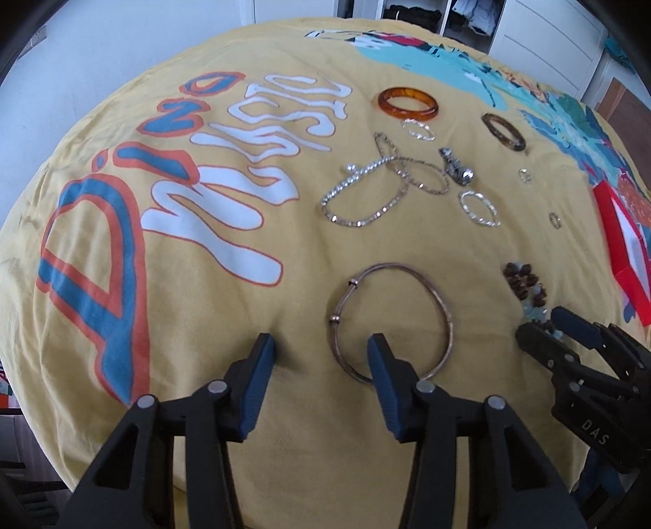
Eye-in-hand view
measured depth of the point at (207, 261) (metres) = 0.13
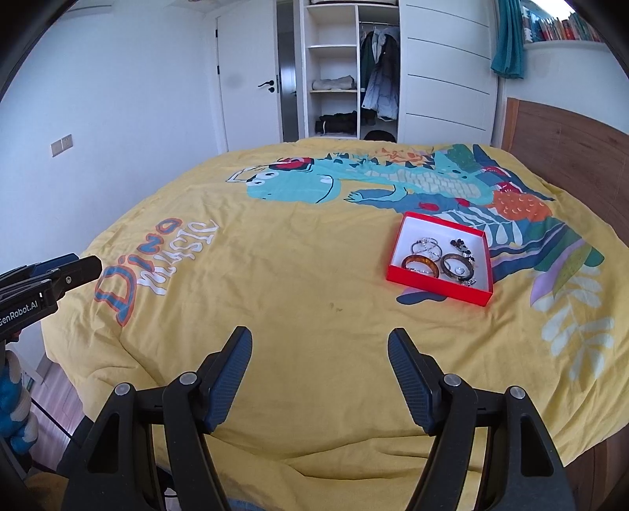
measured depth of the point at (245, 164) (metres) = 1.05
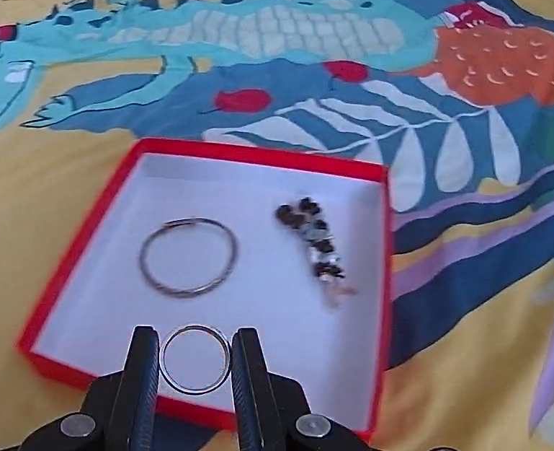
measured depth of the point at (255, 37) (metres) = 0.59
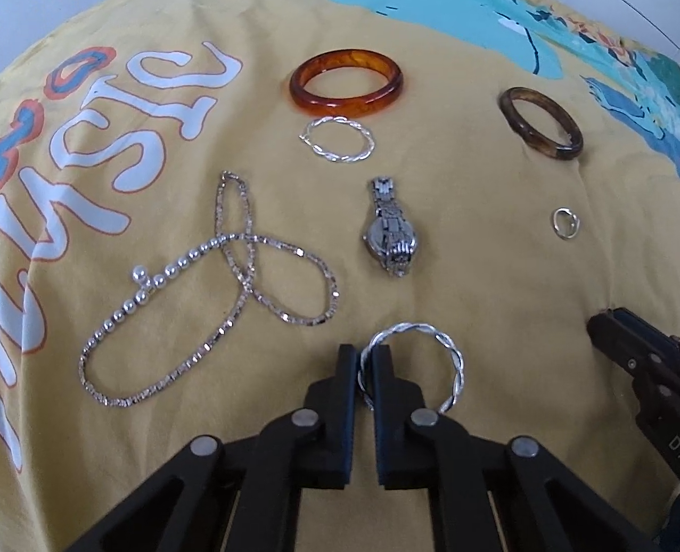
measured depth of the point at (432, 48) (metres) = 0.22
